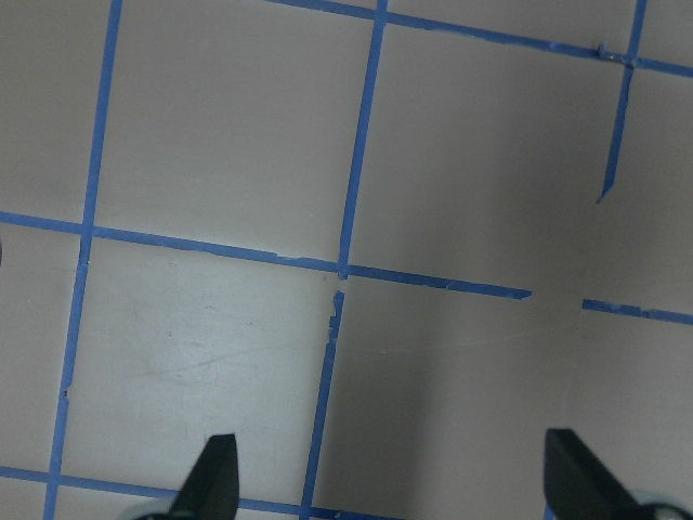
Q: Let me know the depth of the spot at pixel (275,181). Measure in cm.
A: Approximately 47.3 cm.
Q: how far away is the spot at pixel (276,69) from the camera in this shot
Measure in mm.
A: I'd say 467 mm.
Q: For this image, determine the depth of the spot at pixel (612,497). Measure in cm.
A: The depth is 11.0 cm.
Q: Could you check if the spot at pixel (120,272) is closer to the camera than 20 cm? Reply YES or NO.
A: NO
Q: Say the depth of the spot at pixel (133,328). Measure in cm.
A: That's 47.4 cm.
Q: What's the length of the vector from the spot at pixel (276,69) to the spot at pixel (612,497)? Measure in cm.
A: Straight line: 44.4 cm.
